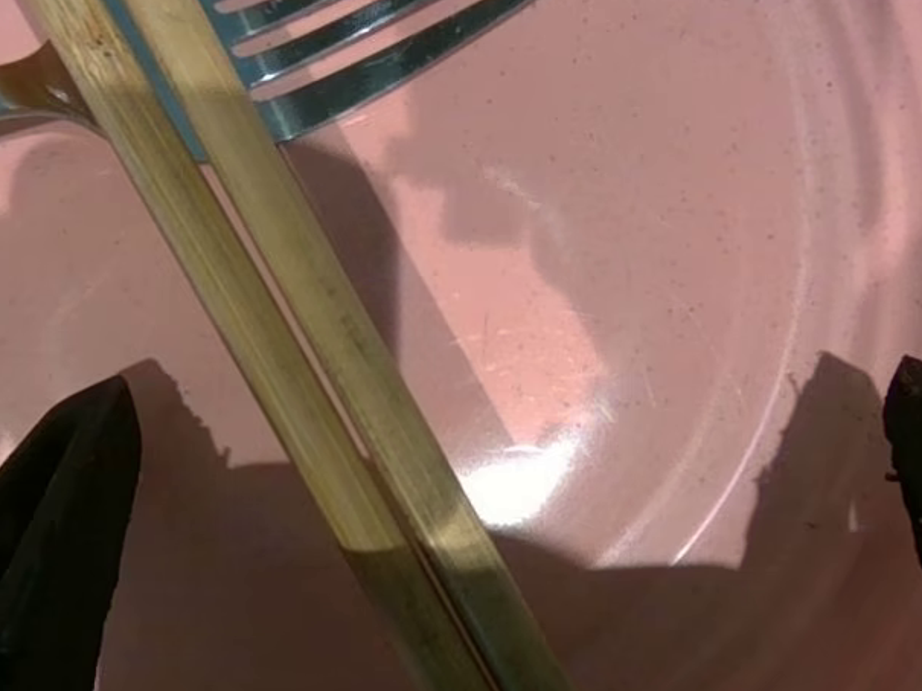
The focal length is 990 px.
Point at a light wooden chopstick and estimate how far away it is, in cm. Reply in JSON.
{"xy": [430, 569], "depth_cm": 9.4}
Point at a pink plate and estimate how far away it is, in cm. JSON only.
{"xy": [756, 177], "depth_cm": 14.6}
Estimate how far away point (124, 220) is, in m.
0.141
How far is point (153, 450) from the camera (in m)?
0.138
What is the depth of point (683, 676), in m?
0.138
